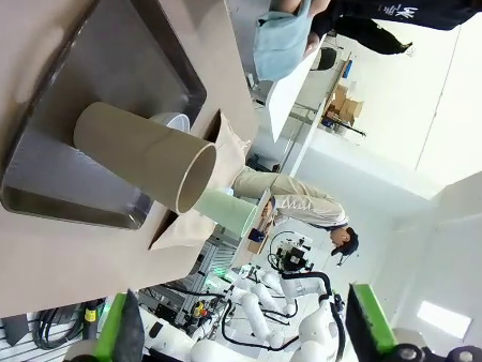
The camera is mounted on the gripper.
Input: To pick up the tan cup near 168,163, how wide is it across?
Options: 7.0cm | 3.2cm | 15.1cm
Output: 7.0cm
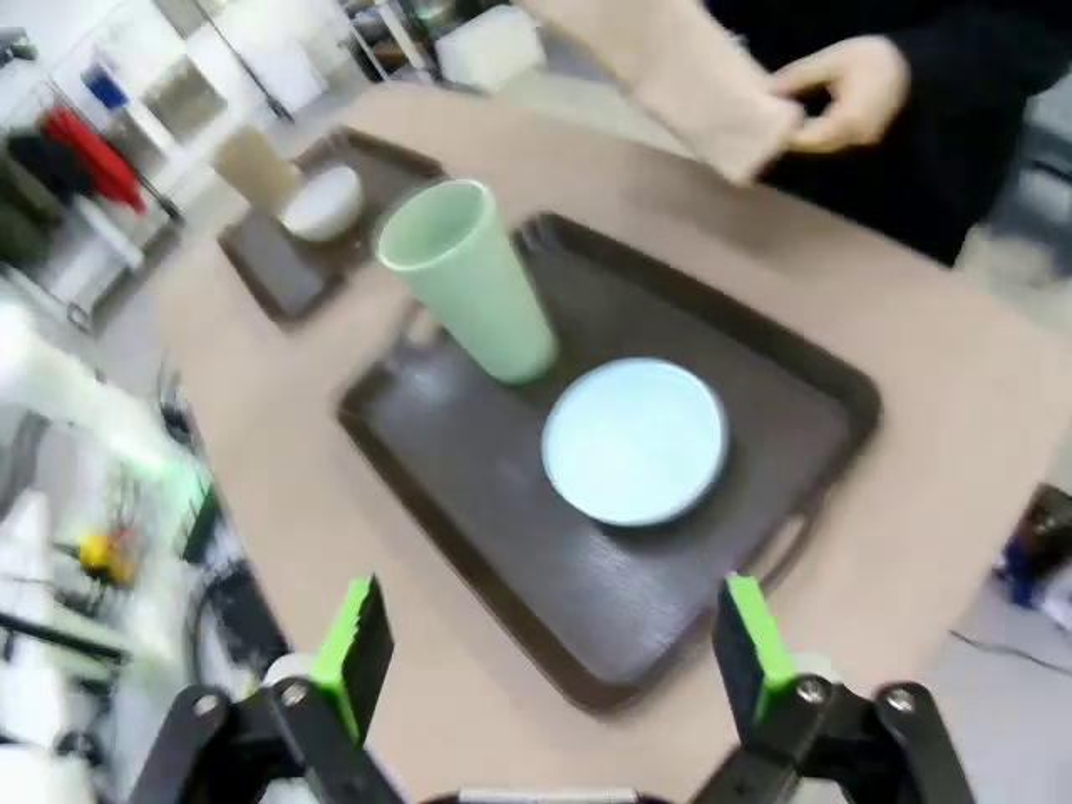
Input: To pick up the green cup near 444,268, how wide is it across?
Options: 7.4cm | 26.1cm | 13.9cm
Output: 7.4cm
